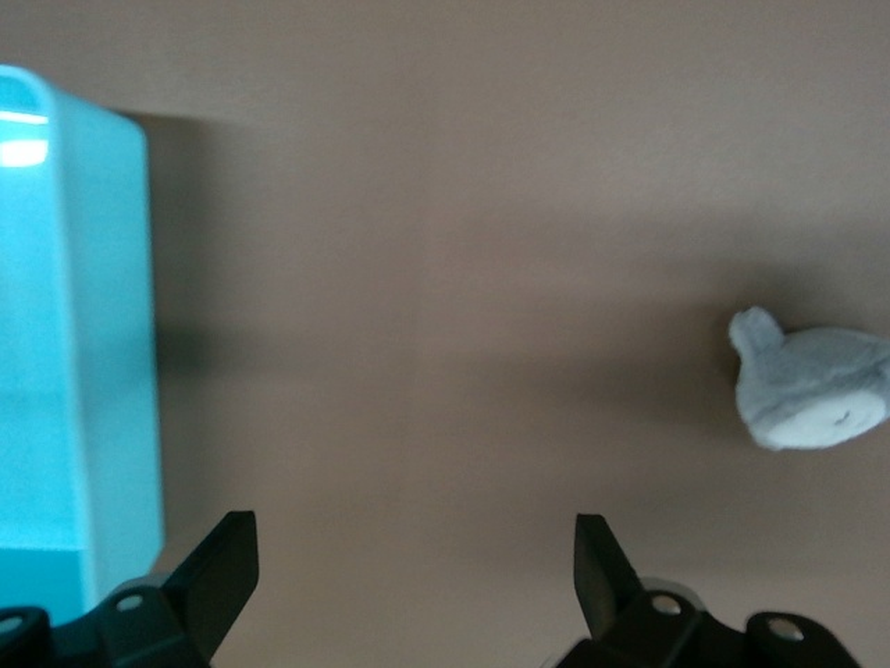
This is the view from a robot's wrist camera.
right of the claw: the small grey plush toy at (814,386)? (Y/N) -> Y.
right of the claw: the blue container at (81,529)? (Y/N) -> N.
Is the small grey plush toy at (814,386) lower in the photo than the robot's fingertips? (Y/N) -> N.
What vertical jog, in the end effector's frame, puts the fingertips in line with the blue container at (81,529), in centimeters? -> It's 4.6 cm down.
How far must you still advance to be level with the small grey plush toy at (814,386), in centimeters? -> Approximately 17.5 cm.
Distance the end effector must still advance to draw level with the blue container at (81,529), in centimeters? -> Roughly 11.0 cm ahead of the tips.
